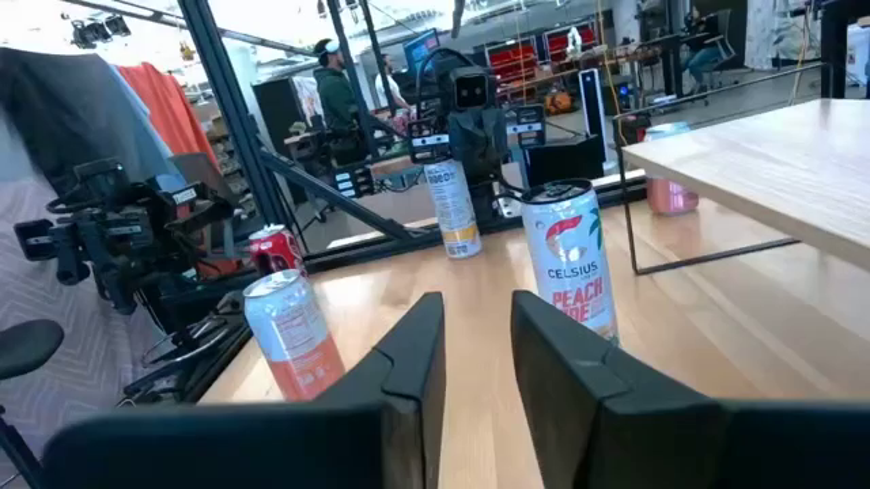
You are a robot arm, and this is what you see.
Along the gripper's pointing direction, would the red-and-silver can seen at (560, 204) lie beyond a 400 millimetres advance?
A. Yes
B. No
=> B
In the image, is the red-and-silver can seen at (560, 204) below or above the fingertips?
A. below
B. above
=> B
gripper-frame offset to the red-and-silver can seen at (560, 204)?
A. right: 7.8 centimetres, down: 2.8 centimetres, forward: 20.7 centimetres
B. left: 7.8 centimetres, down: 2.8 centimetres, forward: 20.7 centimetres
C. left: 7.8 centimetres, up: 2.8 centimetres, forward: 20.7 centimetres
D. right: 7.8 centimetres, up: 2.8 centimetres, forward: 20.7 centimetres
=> A
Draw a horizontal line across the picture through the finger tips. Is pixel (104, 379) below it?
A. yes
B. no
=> A
